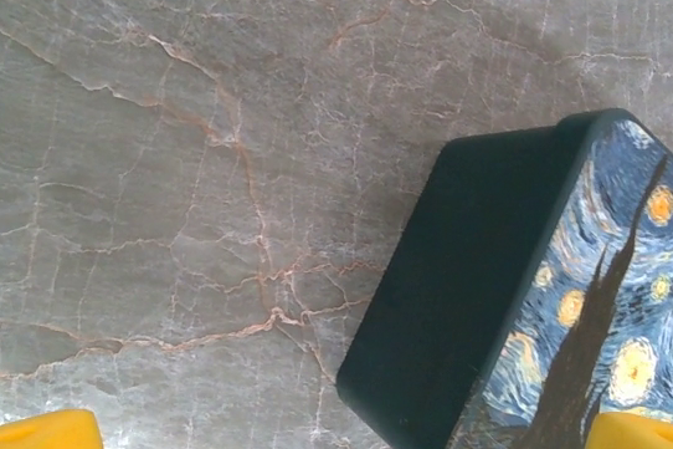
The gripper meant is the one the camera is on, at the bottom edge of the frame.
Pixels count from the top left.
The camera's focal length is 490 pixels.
In the direction the gripper is pointing, how far off is the painted box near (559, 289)? Measure in millimeters. Return JSON.
=> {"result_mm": 54}
Is the pointing axis of your fingers within 25 millimeters of the painted box? Return JSON.
=> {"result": false}
